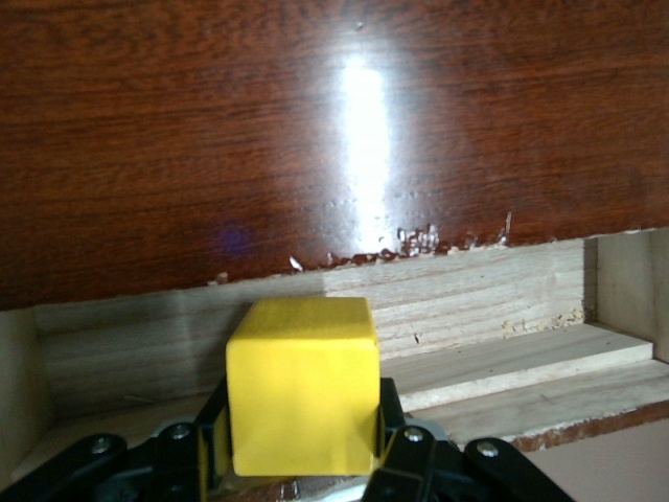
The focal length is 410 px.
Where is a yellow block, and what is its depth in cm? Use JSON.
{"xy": [303, 355], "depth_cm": 13.1}
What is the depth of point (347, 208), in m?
0.119
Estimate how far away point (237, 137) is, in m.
0.111
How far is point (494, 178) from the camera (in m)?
0.128
